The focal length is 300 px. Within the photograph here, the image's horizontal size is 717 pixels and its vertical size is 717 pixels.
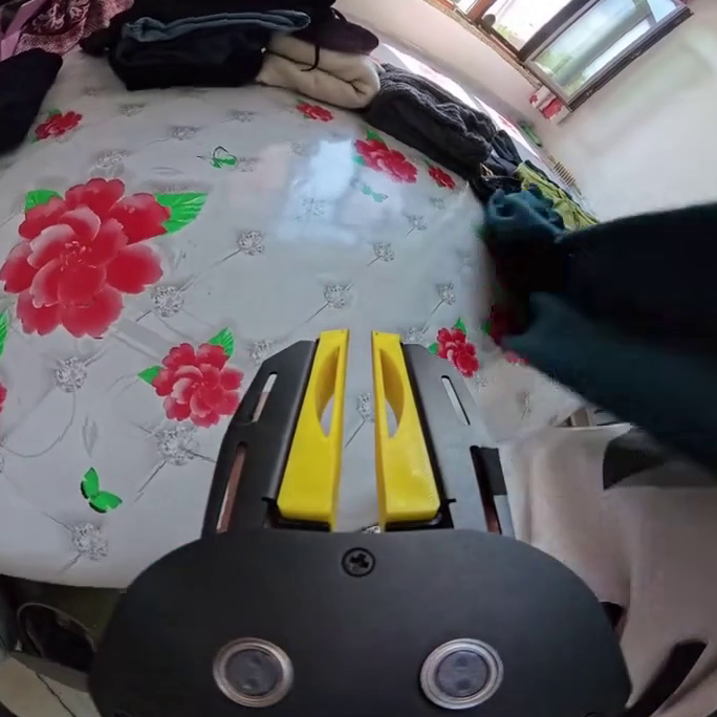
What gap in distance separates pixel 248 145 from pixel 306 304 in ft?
0.843

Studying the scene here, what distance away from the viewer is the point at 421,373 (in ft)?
0.323

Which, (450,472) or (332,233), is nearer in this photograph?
(450,472)

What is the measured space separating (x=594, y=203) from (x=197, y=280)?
91.47 inches

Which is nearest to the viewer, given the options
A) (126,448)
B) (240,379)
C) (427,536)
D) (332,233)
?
(427,536)

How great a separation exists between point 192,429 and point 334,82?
628 millimetres

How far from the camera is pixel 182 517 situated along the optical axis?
7.10 inches

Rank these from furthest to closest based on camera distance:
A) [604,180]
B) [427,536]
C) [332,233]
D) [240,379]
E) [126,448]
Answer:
[604,180]
[332,233]
[240,379]
[126,448]
[427,536]

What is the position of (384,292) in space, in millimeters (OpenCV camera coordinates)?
(31, -79, 348)

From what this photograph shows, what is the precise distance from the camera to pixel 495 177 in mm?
649

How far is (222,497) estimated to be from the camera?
0.212 ft

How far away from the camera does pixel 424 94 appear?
1.510 ft

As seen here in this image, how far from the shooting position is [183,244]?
0.246 metres

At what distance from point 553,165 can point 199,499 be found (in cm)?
246.6

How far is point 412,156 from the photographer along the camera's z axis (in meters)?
0.512

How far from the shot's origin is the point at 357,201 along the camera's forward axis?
382 mm

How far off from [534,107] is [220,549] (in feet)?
8.358

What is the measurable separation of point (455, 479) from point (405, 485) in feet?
0.042

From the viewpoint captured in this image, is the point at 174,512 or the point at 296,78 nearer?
the point at 174,512

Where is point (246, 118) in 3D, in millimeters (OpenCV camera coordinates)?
(-175, -360, 337)

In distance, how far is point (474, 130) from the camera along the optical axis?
0.528 m

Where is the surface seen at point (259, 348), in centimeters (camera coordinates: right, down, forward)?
(-8.9, -0.8, 25.6)
